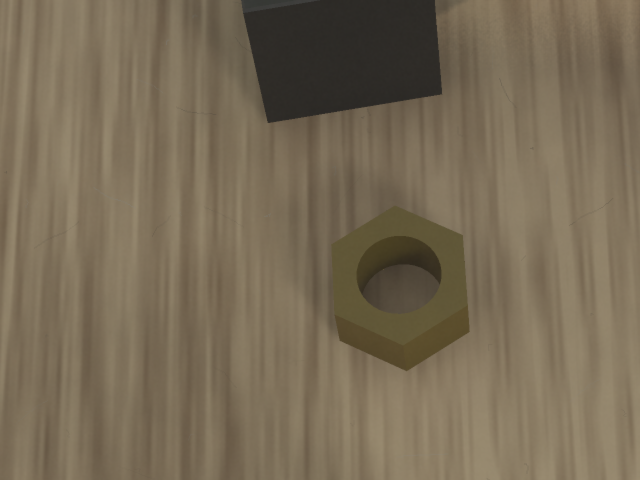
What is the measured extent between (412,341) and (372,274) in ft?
0.119

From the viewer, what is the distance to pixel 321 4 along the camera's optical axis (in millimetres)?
682

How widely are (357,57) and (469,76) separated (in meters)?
0.047

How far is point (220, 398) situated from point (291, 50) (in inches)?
4.10

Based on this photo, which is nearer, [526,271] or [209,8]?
[526,271]

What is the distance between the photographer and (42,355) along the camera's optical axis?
71.6 centimetres

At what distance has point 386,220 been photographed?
2.306 ft

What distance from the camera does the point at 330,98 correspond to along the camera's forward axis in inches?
28.86

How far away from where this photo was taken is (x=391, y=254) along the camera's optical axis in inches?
28.02

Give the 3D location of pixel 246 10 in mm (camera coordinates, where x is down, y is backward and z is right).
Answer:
(-65, -680, -21)

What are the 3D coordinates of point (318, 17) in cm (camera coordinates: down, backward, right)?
(-6.4, -68.8, 0.0)

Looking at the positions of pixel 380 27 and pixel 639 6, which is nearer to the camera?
pixel 380 27

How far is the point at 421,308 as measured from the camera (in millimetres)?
690

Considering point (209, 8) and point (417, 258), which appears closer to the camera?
point (417, 258)

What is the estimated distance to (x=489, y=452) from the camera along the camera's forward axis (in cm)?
69.2

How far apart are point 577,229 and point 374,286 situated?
0.063 meters

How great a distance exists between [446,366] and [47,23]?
0.570 feet

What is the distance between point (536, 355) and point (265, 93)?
114 millimetres

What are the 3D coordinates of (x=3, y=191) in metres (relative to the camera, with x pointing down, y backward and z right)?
(-0.015, -0.740, -0.098)

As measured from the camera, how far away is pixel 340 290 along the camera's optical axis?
695 mm

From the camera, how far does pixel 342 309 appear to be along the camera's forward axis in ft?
2.271
